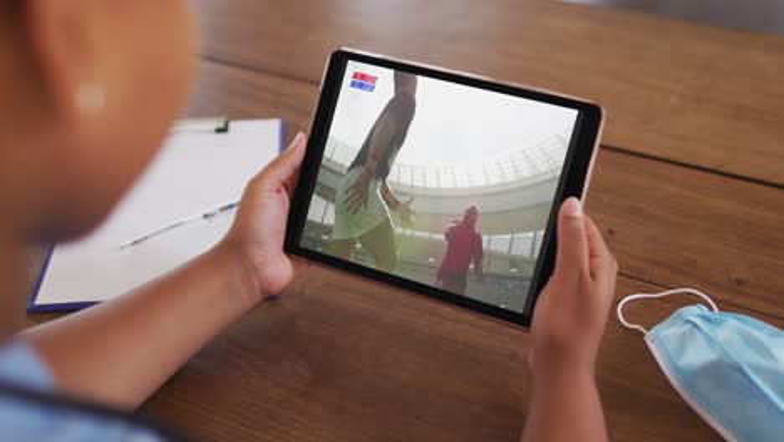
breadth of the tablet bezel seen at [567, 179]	23.6 cm
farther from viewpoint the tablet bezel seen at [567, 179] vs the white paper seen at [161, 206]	the white paper
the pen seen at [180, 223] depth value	107.9 cm
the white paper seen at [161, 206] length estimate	29.7 cm
